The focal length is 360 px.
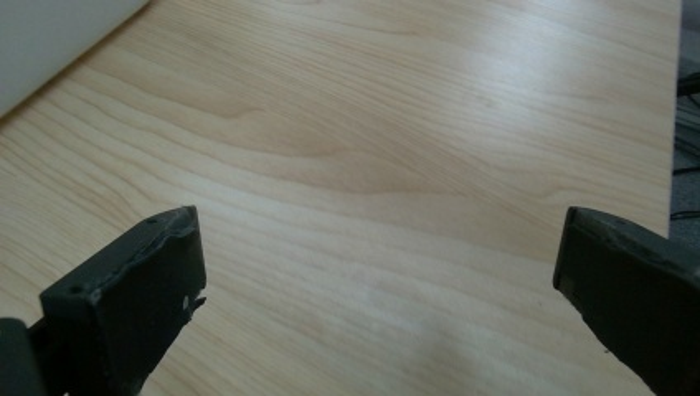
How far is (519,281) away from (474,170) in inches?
2.16

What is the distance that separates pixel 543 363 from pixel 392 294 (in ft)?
0.199

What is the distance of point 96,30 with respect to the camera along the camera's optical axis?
0.196 meters

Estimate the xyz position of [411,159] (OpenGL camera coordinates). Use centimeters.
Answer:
(3.1, 1.9, -17.4)

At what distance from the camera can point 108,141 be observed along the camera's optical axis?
17.3cm

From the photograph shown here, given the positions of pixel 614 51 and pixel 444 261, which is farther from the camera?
pixel 614 51

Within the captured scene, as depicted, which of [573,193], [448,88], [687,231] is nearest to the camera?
[573,193]

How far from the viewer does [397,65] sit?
20.5 centimetres

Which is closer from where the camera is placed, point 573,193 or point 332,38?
point 573,193

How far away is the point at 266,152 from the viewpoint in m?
0.173

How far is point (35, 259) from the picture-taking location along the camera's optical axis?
0.144 meters

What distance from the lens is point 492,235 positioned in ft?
0.513

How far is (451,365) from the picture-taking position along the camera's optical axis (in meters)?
0.131

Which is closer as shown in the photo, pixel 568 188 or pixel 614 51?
pixel 568 188

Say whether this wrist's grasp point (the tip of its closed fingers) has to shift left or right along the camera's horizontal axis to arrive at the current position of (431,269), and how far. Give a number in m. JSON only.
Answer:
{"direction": "right", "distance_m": 0.025}

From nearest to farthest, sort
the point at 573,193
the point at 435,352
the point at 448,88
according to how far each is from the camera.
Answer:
the point at 435,352 < the point at 573,193 < the point at 448,88

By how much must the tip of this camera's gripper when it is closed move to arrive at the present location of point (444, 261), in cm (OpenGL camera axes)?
(3.1, -1.8, -3.7)

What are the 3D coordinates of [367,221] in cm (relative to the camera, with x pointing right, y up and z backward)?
(0.8, -1.0, -15.7)

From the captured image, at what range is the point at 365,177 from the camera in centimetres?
16.8

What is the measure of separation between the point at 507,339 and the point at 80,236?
178mm

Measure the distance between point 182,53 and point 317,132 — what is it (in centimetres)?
9.7

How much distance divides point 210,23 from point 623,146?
24.2 cm

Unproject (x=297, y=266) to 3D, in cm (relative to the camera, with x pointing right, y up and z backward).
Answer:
(-2.1, -2.8, -14.6)

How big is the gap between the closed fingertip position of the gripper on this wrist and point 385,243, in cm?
4.2

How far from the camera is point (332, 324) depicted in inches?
5.35

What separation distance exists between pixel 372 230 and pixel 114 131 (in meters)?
0.136

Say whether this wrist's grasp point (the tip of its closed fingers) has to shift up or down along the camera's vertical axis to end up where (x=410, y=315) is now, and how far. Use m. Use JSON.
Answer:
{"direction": "down", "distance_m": 0.037}
